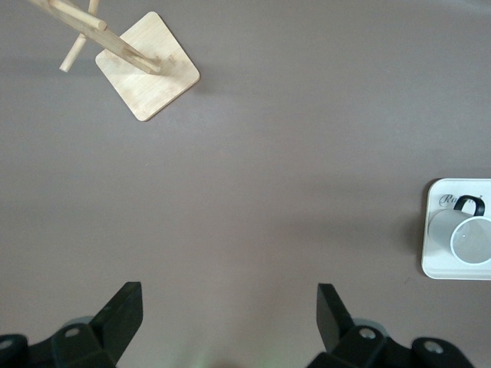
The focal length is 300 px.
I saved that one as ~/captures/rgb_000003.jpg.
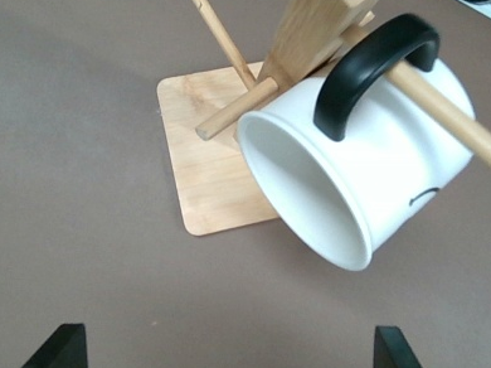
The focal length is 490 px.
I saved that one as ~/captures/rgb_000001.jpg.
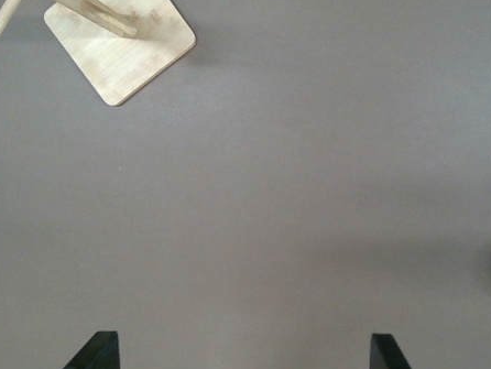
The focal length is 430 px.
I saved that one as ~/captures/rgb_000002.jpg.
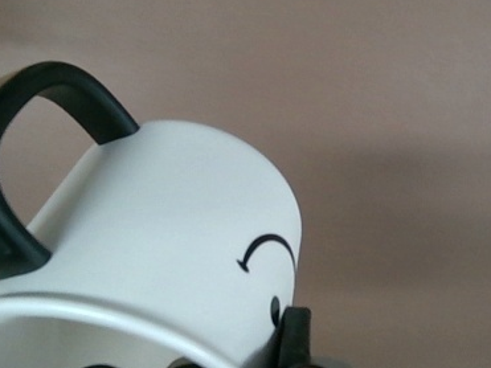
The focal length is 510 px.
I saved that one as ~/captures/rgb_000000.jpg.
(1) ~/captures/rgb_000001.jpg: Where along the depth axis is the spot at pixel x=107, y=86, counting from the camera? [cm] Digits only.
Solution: 49.8
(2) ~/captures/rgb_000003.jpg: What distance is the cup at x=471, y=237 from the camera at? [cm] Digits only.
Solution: 62.6
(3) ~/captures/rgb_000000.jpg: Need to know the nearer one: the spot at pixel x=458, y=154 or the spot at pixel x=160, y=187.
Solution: spot at pixel x=160, y=187
